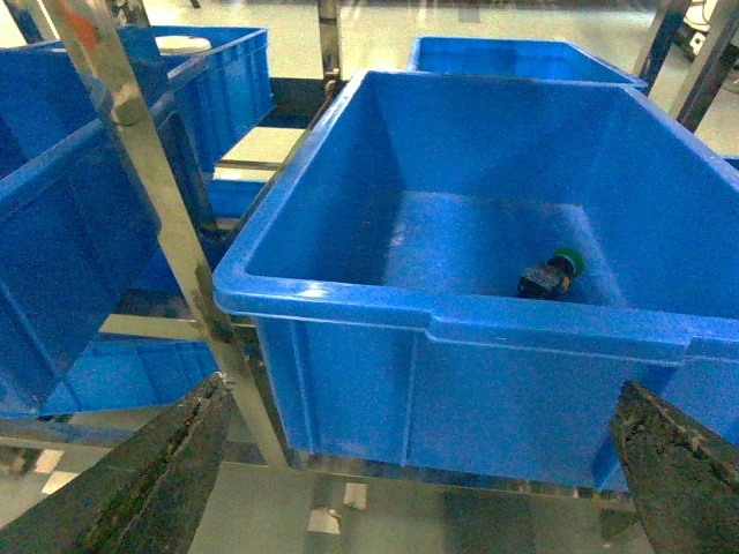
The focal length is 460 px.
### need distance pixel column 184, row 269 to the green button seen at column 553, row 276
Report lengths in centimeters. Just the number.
36.5

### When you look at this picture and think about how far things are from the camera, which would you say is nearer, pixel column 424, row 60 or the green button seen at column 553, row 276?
green button seen at column 553, row 276

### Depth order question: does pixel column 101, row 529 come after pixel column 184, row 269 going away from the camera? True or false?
False.

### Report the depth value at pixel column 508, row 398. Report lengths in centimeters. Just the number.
27.1

